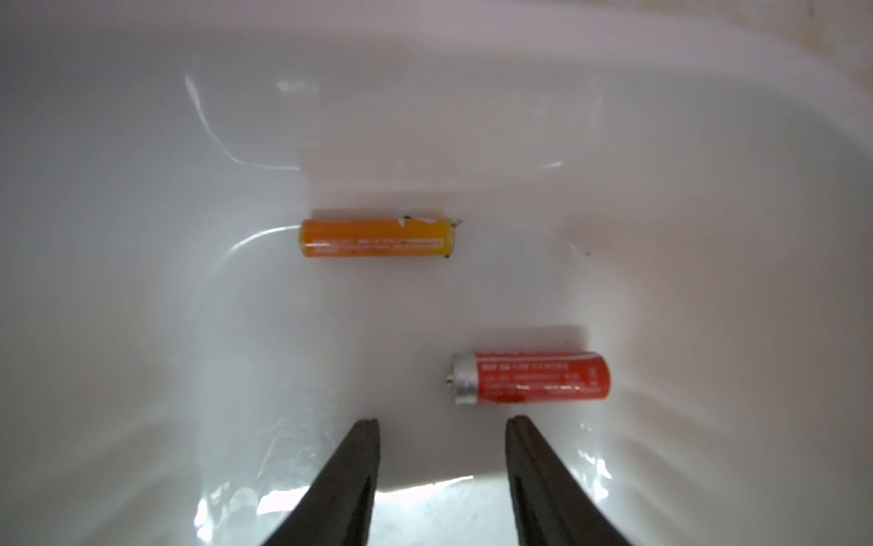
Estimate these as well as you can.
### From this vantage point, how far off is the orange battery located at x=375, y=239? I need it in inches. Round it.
About 3 inches from the camera.

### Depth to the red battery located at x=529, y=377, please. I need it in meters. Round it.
I'd estimate 0.09 meters.

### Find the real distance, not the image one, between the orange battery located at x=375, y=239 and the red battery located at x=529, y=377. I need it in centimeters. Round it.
I get 6 centimeters.

